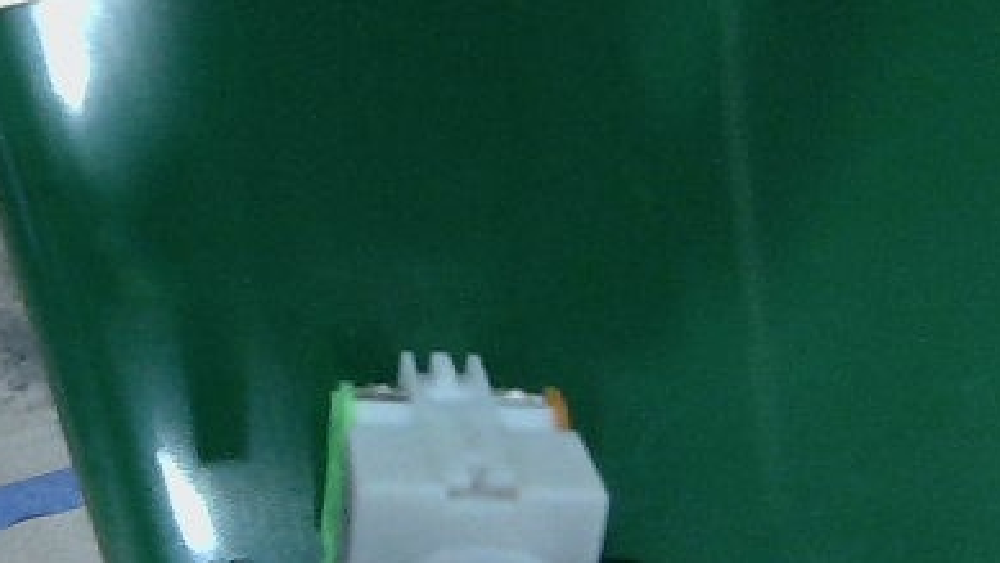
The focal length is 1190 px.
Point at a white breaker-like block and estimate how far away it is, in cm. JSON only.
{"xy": [474, 489], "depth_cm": 13.8}
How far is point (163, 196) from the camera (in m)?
0.160
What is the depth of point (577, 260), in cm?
17.0
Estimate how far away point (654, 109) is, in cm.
16.4
